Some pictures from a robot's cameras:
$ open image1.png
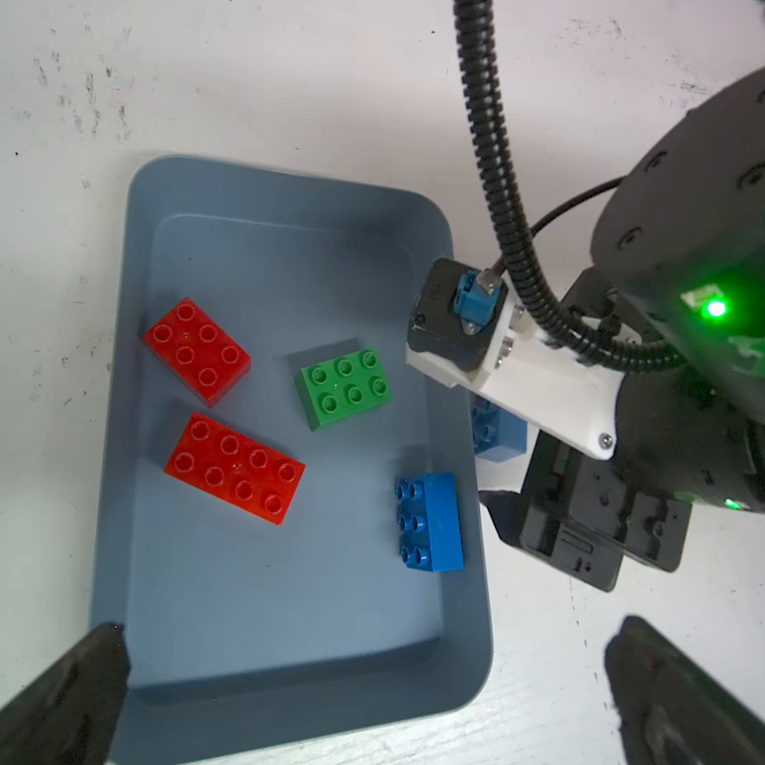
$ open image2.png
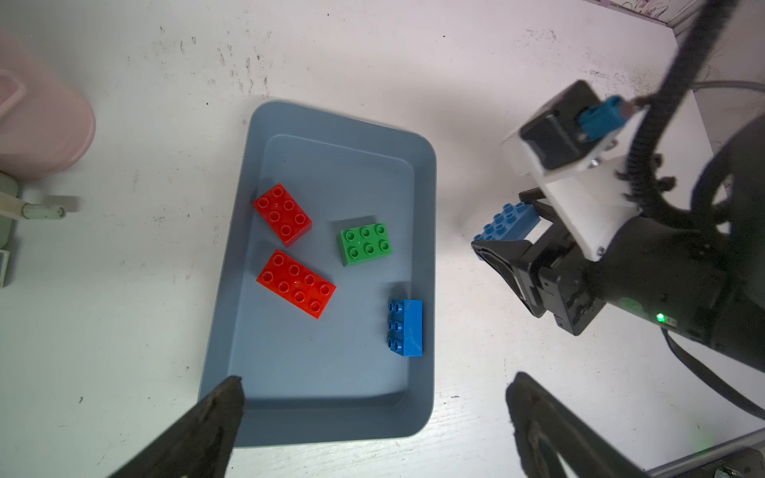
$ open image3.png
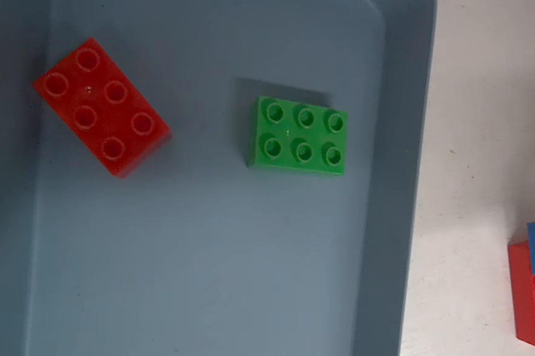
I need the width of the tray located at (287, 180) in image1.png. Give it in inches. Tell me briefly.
The tray located at (287, 180) in image1.png: about 7.5 inches.
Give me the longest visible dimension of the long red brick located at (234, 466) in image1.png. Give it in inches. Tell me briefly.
close to 2.5 inches
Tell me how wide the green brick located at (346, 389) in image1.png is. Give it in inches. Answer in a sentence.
I'd put it at 1.3 inches.
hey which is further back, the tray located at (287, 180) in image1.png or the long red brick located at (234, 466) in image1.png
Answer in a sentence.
The tray lies farther out.
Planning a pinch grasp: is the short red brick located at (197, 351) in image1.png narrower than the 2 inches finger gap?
Yes.
